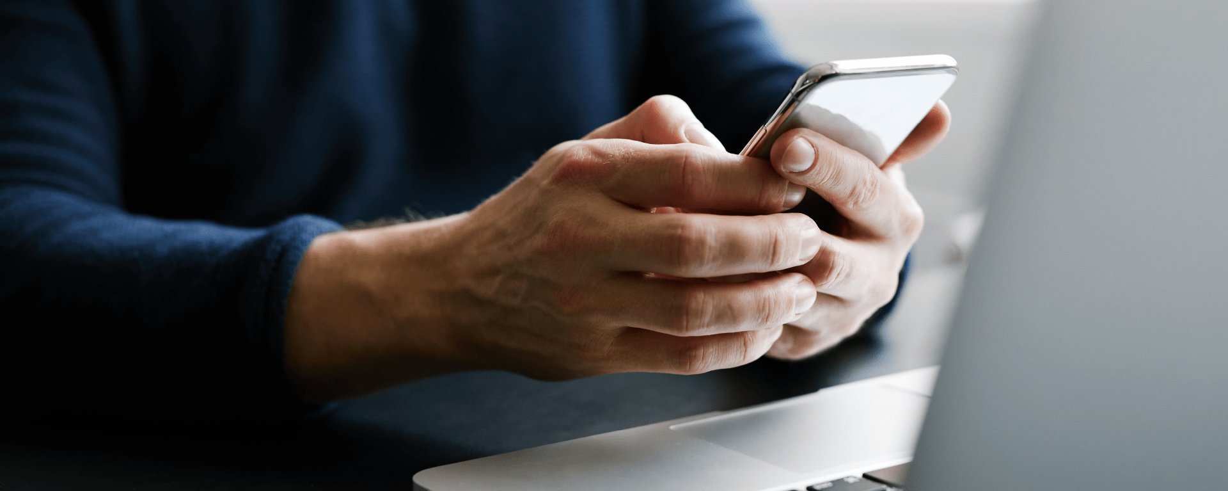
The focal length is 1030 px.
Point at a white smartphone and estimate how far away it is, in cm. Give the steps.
Pixel: (859, 104)
Edges: (742, 150), (958, 72)
Apparent span = sqrt((958 - 742)^2 + (150 - 72)^2) = 230 px
True span: about 8.2 cm
Distance from the camera = focal length * true span / apparent span = 1030 * 8.2 / 230 = 36.7 cm
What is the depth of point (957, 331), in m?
0.237
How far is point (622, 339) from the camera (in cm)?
39.8
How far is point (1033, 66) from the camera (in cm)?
22.6
